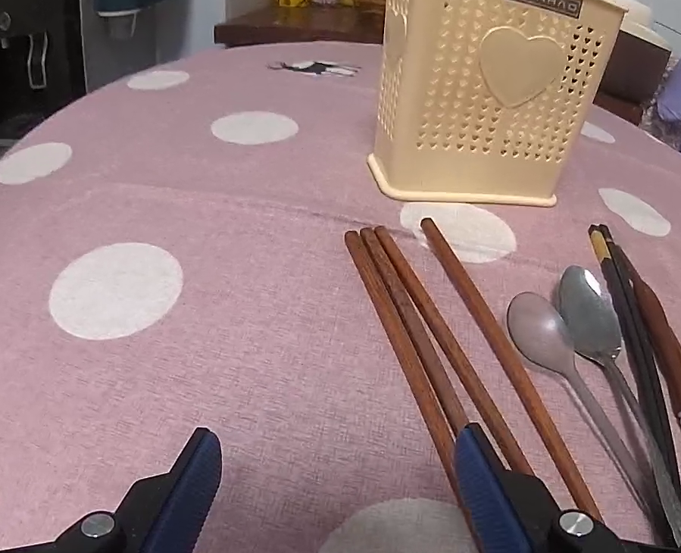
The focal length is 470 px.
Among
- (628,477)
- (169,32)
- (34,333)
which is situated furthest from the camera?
(169,32)

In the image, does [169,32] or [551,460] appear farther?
[169,32]

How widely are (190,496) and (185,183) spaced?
0.23 m

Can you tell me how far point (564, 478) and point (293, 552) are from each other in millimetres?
103

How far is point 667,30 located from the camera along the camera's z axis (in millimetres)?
895

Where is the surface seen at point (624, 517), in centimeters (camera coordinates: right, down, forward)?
(10.9, 8.9, 13.5)

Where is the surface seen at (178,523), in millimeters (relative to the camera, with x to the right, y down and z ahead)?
(-32, 48, 78)

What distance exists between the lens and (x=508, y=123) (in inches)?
10.29

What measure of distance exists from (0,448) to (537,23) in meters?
0.33

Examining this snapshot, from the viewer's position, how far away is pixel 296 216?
0.862 ft

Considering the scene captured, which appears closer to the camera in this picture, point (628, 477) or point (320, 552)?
point (320, 552)

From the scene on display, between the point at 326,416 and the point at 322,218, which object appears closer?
the point at 326,416

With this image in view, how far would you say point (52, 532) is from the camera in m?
0.12

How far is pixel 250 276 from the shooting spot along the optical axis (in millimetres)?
219

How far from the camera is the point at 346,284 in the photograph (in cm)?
22.1

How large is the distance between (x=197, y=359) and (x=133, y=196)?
142 millimetres

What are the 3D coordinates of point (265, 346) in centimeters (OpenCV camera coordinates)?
(-3.1, 2.9, 18.8)

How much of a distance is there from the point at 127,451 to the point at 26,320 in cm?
9.4

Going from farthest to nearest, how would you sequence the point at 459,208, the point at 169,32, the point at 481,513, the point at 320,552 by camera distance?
the point at 169,32 → the point at 459,208 → the point at 320,552 → the point at 481,513

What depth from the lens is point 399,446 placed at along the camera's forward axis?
0.16m

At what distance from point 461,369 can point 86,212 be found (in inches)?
9.07

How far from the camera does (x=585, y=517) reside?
0.232ft

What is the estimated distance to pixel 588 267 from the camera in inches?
10.08
